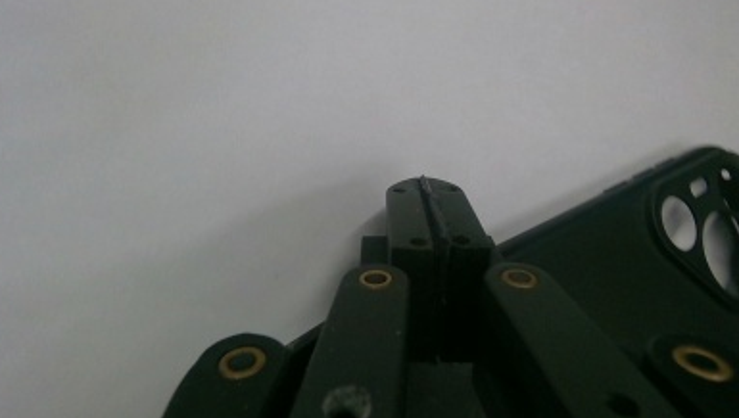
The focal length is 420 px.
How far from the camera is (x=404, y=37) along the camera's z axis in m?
0.128

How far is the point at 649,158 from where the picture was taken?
0.154 metres

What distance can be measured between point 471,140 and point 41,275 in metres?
0.112

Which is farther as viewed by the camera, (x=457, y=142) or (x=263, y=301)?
(x=457, y=142)

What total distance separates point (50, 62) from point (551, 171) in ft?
0.457

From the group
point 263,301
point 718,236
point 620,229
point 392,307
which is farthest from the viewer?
point 718,236

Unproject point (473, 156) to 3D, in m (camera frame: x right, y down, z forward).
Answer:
(0.032, -0.016, 0.127)

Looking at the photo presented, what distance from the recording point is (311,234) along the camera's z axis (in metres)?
0.105

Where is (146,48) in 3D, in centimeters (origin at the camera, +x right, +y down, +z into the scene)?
(-5.4, -3.9, 10.2)

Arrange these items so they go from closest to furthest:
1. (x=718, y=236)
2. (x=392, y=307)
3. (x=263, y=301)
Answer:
(x=392, y=307) < (x=263, y=301) < (x=718, y=236)

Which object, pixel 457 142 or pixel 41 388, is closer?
pixel 41 388

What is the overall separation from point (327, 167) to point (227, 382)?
0.066 meters

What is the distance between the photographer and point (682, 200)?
140mm

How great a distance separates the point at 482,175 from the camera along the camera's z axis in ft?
0.414

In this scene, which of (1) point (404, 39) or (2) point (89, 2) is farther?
(1) point (404, 39)

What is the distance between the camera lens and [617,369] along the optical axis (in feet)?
0.170

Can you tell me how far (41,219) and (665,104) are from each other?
207mm

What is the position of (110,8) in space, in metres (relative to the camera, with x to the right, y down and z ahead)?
(-0.063, -0.049, 0.101)

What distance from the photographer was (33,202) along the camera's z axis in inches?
3.44

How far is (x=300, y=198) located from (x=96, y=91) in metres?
0.052

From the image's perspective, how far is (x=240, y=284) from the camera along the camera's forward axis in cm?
9.7

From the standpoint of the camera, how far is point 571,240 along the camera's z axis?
0.112m
